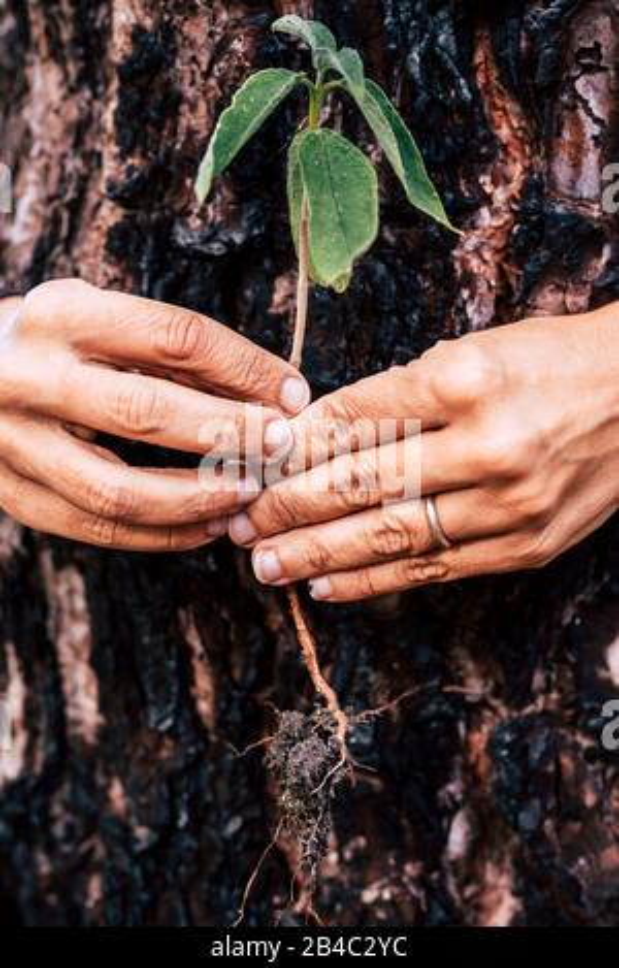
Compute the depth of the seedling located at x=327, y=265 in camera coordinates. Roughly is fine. About 51 cm from the camera.
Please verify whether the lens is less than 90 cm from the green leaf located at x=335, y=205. Yes
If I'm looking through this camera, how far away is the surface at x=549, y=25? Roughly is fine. Close to 59 cm.
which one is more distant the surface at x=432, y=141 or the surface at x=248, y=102 The surface at x=432, y=141 is the farther one.
